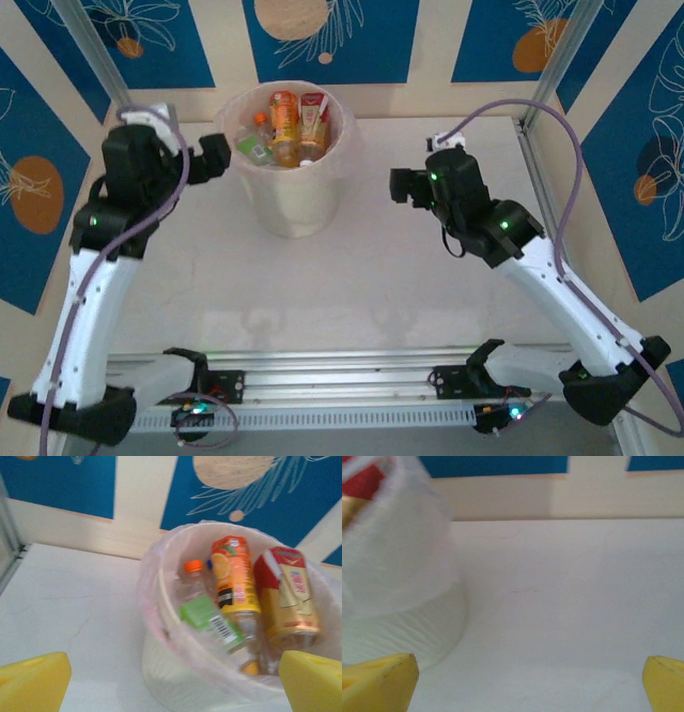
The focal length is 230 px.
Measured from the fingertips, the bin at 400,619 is 242 mm away.
